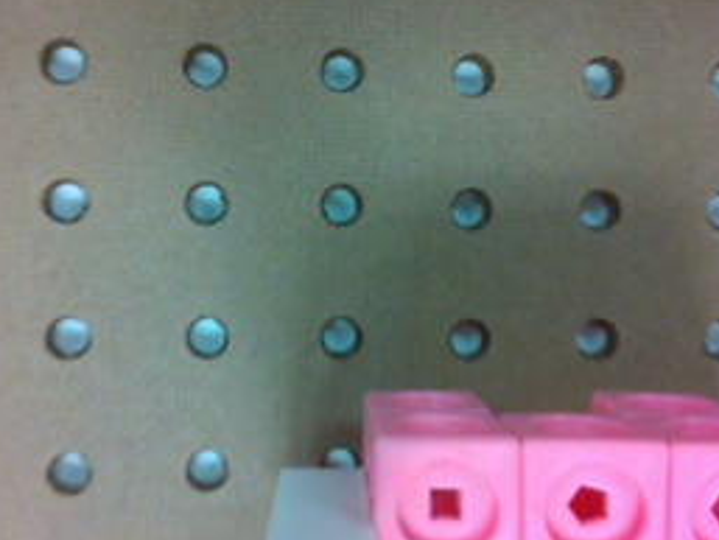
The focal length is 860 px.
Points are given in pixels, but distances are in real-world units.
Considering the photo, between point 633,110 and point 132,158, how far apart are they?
0.10 meters

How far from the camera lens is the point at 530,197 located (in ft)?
0.55

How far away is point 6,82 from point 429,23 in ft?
0.26

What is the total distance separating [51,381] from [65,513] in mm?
25

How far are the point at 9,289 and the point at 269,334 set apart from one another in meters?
0.05

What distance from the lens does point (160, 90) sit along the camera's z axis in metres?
0.16

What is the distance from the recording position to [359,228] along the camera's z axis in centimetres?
16.3

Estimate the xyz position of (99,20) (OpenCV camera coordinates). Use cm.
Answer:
(-4.7, -4.5, 15.6)

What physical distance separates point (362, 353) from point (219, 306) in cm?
2.9

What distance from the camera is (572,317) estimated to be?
0.553 feet

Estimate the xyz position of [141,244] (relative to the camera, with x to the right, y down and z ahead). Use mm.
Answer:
(-41, -5, 159)

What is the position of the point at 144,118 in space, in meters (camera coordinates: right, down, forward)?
(-0.040, -0.028, 0.158)

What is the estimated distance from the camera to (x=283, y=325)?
6.41 inches

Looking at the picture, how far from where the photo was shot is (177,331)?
6.33 inches

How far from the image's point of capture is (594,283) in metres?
0.17

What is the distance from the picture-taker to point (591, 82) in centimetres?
16.8

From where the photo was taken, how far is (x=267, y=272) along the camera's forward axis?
0.531ft

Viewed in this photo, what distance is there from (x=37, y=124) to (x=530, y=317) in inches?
3.90
